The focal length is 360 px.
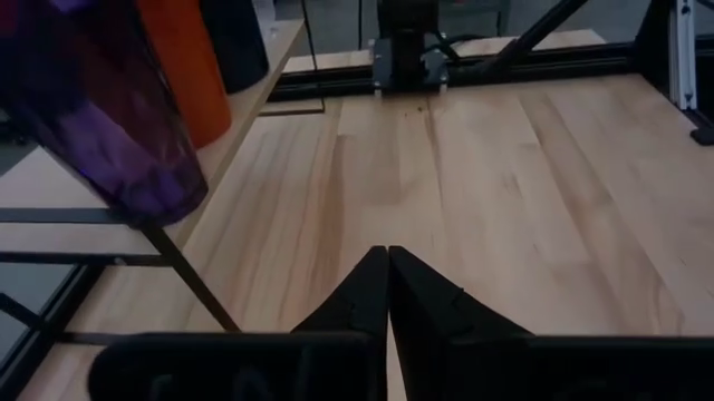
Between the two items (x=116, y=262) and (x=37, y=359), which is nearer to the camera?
(x=116, y=262)

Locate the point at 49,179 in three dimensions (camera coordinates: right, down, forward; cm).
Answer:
(-25.1, -1.9, 28.9)

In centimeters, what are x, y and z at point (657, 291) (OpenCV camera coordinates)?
(26.4, 7.8, 31.7)

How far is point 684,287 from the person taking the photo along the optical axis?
0.316m

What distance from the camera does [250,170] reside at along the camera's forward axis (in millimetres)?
515

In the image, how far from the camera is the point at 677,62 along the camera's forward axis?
493mm

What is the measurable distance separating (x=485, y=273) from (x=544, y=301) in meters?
0.056

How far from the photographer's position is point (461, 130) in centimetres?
52.0

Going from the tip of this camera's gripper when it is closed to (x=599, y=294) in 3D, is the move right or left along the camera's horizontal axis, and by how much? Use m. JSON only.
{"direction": "right", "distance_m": 0.205}

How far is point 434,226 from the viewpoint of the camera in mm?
400

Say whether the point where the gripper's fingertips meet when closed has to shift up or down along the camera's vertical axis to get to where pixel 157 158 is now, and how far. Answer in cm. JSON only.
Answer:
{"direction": "up", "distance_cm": 4.6}

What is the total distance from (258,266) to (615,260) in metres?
0.358

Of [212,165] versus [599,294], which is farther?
[599,294]

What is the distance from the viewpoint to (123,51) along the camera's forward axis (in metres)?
0.186

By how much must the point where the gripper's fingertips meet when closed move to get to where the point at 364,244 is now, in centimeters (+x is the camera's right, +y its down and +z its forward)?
(-0.5, 2.5, 28.4)

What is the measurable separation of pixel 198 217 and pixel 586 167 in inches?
17.10

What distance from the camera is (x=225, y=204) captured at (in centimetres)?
46.9

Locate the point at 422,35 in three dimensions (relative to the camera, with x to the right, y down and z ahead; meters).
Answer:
(0.097, -0.262, 0.557)

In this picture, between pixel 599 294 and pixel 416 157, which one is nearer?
pixel 599 294

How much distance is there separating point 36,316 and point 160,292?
10.4cm

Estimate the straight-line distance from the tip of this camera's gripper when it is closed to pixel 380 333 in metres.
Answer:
0.050

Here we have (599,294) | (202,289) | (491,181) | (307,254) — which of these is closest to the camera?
(202,289)

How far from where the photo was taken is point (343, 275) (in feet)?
1.207

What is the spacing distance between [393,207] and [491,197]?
0.376 ft

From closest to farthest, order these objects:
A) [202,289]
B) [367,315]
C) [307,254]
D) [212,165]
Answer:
1. [367,315]
2. [202,289]
3. [212,165]
4. [307,254]

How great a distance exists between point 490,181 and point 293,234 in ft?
0.801

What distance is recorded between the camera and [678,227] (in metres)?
0.360
